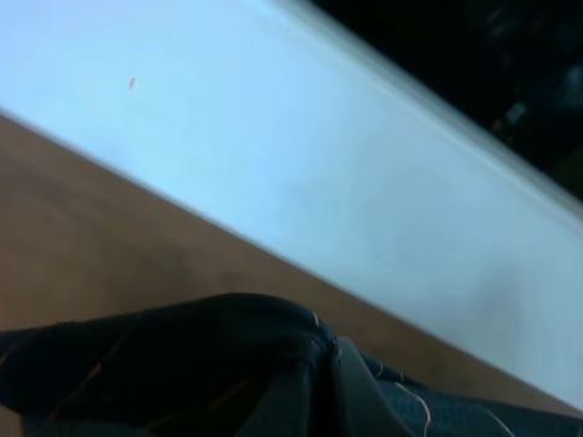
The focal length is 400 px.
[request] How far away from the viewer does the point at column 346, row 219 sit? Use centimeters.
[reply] 65.9
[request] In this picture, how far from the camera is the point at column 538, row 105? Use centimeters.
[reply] 55.8
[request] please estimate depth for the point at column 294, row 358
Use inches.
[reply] 3.1
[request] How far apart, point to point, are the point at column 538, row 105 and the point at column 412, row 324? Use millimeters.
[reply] 476
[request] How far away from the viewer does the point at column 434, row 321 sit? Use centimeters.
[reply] 78.2
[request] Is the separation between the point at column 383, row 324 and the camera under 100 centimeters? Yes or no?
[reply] Yes
